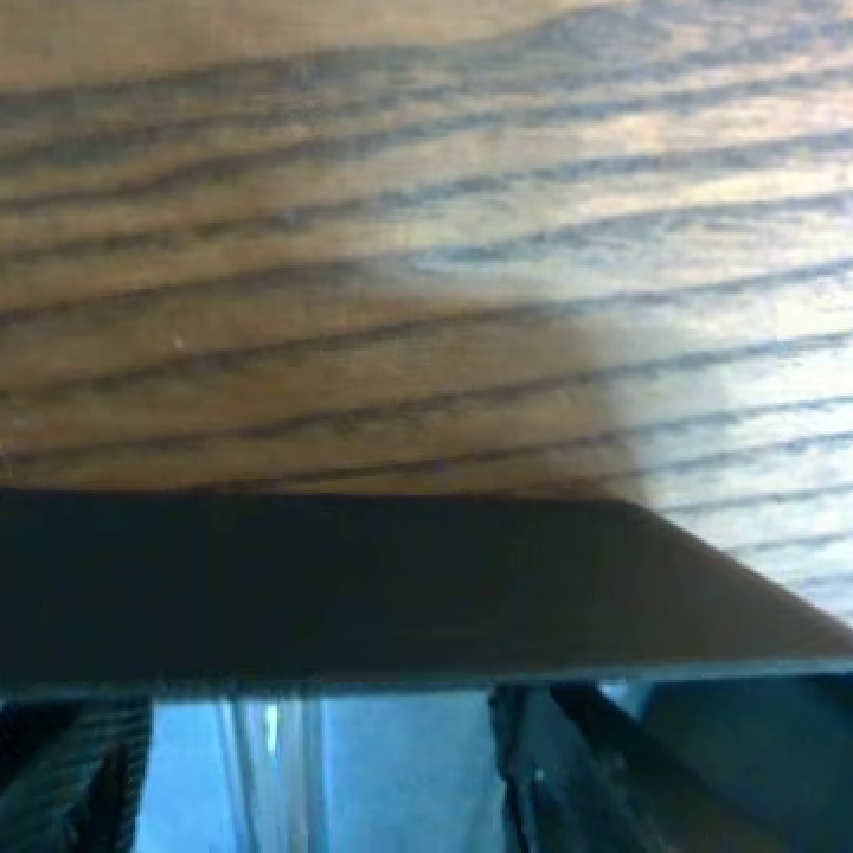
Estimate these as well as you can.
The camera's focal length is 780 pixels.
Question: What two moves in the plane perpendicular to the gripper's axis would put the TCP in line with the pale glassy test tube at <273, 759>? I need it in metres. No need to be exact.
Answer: left by 0.01 m, down by 0.03 m

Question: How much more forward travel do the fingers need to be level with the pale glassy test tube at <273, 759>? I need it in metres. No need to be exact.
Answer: 0.01 m

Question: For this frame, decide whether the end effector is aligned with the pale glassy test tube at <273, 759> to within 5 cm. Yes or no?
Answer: yes

